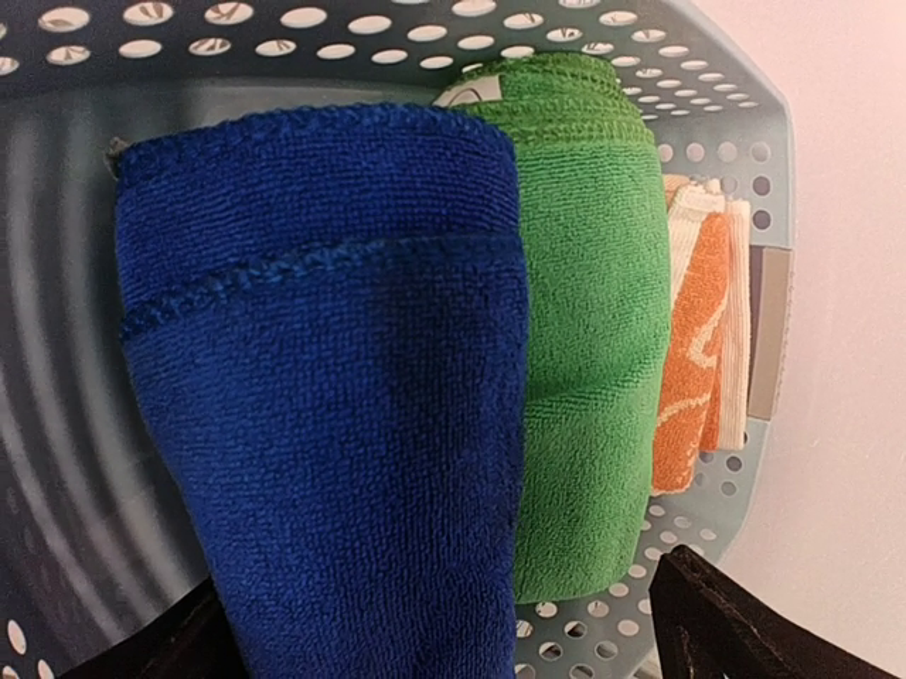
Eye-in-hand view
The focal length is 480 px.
how much to nudge the hand left or right for the royal blue terry towel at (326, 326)
Report lengths in centimeters. Return JSON. Positive means right.
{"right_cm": -1.8}
Calculate the gripper-frame translation, excluding approach, that aligns the gripper with the green cloth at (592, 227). Report lengths in centimeters. Return JSON. Use signs: + is right and up.
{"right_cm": 3.3, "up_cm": 6.3}
how far forward must the claw go to be level with the green cloth
Report lengths in centimeters. Return JSON.
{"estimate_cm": 5.4}
